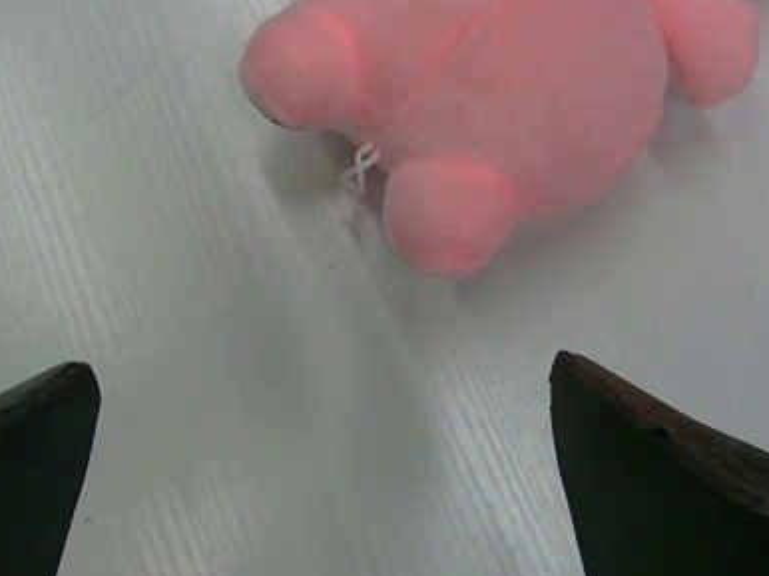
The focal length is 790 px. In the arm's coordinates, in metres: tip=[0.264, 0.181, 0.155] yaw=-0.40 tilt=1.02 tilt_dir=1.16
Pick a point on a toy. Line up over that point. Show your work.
Toy: at (489, 30)
Going straight down, the gripper lands at: (330, 385)
Offset right in the image: about 0.044 m
Offset up in the image: about 0.094 m
Image right, in the arm's axes = (cos(yaw), sin(yaw)) = (cos(-0.40), sin(-0.40)) = (0.921, -0.389)
Image up, in the arm's axes = (-sin(yaw), cos(yaw)) = (0.389, 0.921)
Move = offset right * image right + offset up * image up = 0.044 * (0.921, -0.389) + 0.094 * (0.389, 0.921) = (0.077, 0.069) m
Target = tip + move = (0.264, 0.181) + (0.077, 0.069) = (0.341, 0.250) m
Length of the move = sqrt(0.077^2 + 0.069^2) = 0.103 m
Lined up to begin with (within 0.02 m)? 0.103 >= 0.02, so no
